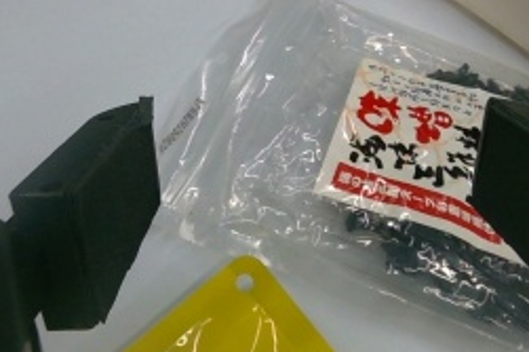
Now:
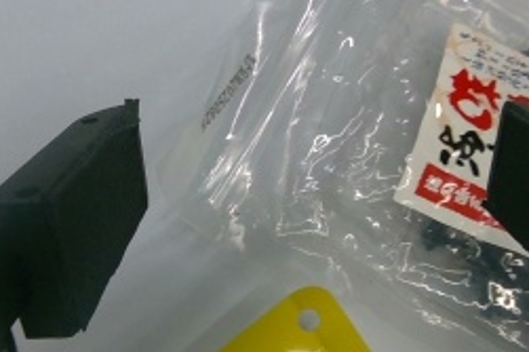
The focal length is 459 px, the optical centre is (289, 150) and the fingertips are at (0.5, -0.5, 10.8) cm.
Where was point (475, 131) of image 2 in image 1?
[378, 135]
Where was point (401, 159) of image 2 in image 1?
[318, 160]
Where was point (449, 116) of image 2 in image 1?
[357, 126]
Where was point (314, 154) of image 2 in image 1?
[248, 163]
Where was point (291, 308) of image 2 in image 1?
[229, 274]
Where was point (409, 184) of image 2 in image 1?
[325, 179]
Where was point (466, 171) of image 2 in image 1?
[372, 166]
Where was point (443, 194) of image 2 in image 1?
[354, 185]
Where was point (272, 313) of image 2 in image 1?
[213, 277]
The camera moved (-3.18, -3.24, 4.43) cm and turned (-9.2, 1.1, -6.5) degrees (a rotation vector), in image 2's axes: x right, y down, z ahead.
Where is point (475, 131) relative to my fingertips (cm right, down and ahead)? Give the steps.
In image 1: (378, 135)
Lens distortion: small
Corrected for the turn = (378, 135) rotated by (9.2, -1.1, 6.5) degrees = (376, 70)
Disparity in x = 376 - 475 = -99 px
Pixels from centre = 376 - 289 = 87 px
Depth = (focal length * move right - pixels from centre * move ahead) / disparity = (459 * (-3.18) - 87 * 4.43) / (-99) = (-1459.62 - 385.41) / (-99) = -1845.03 / (-99) = 18.6 cm
Right of the camera = (x - centre x) * depth / focal length = (475 - 289) * 18.6 / 459 = 7.5 cm
Down from the camera = (y - centre y) * depth / focal length = (131 - 150) * 18.6 / 459 = -0.8 cm
From the fingertips = (right, down, depth) - fingertips = (7.5, -0.8, 18.6) - (0.5, -0.5, 10.8) = (7.0, -0.3, 7.8) cm
Would closing now pinch that exact spot? no
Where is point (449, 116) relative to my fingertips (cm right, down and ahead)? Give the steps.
In image 1: (357, 126)
Lens distortion: small
Corrected for the turn = (357, 126) rotated by (9.2, -1.1, 6.5) degrees = (356, 59)
Disparity in x = 356 - 449 = -93 px
Pixels from centre = 356 - 289 = 67 px
Depth = (focal length * move right - pixels from centre * move ahead) / disparity = (459 * (-3.18) - 67 * 4.43) / (-93) = (-1459.62 - 296.81) / (-93) = -1756.43 / (-93) = 18.9 cm
Right of the camera = (x - centre x) * depth / focal length = (449 - 289) * 18.9 / 459 = 6.6 cm
Down from the camera = (y - centre y) * depth / focal length = (116 - 150) * 18.9 / 459 = -1.4 cm
From the fingertips = (right, down, depth) - fingertips = (6.6, -1.4, 18.9) - (0.5, -0.5, 10.8) = (6.1, -0.9, 8.1) cm
Would closing now pinch that exact spot? no
